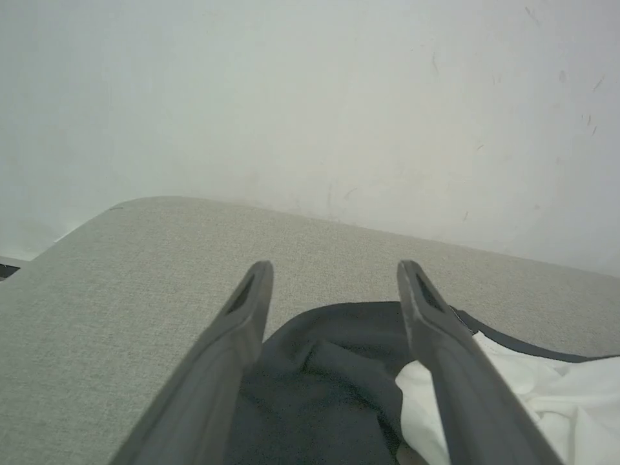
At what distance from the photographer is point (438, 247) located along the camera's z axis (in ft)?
1.426

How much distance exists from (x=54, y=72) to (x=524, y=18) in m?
0.741

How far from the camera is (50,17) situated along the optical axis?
50.0 centimetres

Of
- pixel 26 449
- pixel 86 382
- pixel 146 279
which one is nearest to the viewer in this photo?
pixel 26 449

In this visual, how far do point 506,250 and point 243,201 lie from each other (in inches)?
21.20

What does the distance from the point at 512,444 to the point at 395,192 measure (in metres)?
0.559

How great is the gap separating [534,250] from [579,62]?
35.5 centimetres

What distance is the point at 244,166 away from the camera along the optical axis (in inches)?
23.35

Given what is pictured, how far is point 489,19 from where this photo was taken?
0.424 metres

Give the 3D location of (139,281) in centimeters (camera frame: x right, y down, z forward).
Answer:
(-15.2, 4.4, 30.2)

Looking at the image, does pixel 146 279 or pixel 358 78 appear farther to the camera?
pixel 358 78

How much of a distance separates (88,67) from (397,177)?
1.779 feet

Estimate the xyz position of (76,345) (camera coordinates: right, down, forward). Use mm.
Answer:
(-165, 80, 241)

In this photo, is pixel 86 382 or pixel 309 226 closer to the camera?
pixel 86 382

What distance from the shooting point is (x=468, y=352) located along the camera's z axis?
6.6 centimetres

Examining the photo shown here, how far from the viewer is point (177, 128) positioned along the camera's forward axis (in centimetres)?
57.1

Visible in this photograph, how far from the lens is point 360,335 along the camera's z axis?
8.78 inches

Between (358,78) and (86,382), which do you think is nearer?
(86,382)

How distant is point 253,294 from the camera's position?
3.70 inches

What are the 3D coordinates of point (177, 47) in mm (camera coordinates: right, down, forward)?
(-205, -286, 503)

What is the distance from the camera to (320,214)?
0.623 m

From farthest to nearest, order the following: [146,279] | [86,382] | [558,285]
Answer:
[558,285] → [146,279] → [86,382]

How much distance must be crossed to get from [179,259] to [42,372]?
0.138 m
